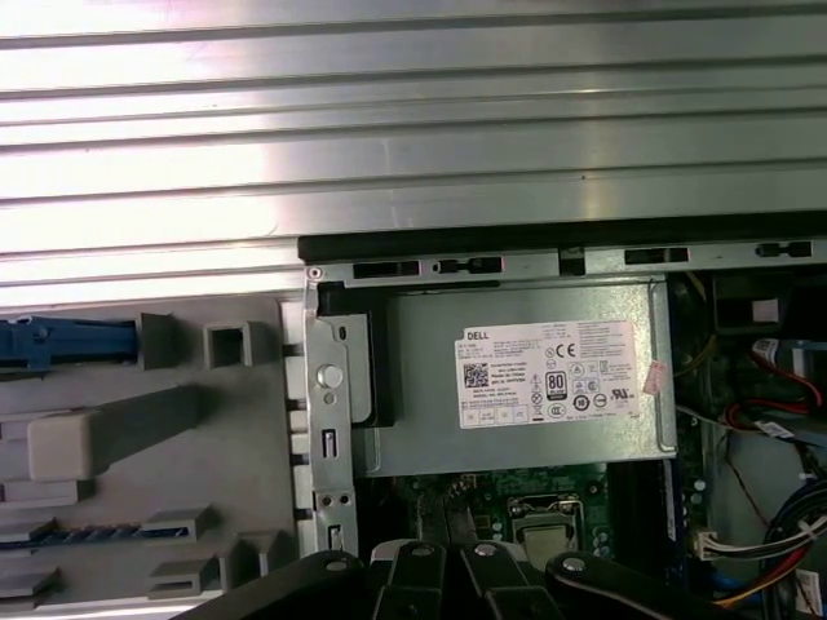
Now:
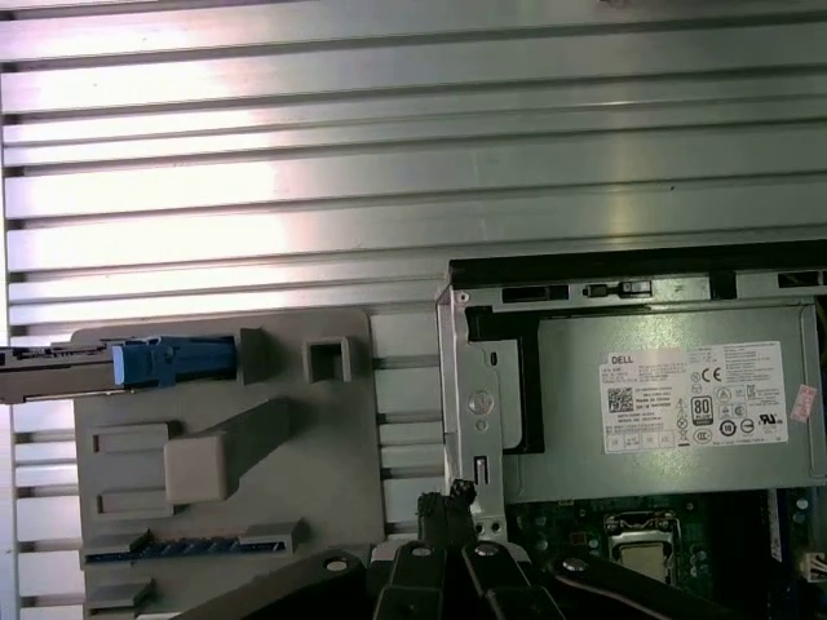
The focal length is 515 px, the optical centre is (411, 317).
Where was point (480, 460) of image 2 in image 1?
[328, 433]
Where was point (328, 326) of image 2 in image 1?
[240, 313]
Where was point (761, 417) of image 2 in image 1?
[614, 392]
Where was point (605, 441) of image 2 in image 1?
[460, 415]
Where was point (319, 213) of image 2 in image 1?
[234, 200]
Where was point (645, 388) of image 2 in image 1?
[500, 363]
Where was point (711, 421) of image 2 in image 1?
[565, 396]
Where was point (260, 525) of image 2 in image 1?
[168, 511]
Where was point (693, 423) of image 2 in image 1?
[547, 397]
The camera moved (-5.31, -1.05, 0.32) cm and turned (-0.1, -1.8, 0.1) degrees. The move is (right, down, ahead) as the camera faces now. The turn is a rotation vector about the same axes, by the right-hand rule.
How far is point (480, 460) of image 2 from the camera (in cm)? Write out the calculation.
Match in image 1: (328, 433)
Lens distortion: small
With the camera's turn undone = (328, 433) rotated by (0.1, 1.8, -0.1) degrees = (345, 432)
Disparity in x = 345 - 480 = -135 px
Pixels from centre = 345 - 411 = -66 px
Depth = (focal length * move right - pixels from centre * move ahead) / disparity = (515 * (-5.31) - (-66) * 0.32) / (-135) = (-2734.65 - (-21.12)) / (-135) = -2713.53 / (-135) = 20.1 cm
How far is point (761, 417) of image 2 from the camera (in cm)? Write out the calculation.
Match in image 1: (614, 392)
Lens distortion: small
With the camera's turn undone = (614, 392) rotated by (0.1, 1.8, -0.1) degrees = (633, 392)
Disparity in x = 633 - 761 = -128 px
Pixels from centre = 633 - 411 = 222 px
Depth = (focal length * move right - pixels from centre * move ahead) / disparity = (515 * (-5.31) - 222 * 0.32) / (-128) = (-2734.65 - 71.04) / (-128) = -2805.69 / (-128) = 21.9 cm
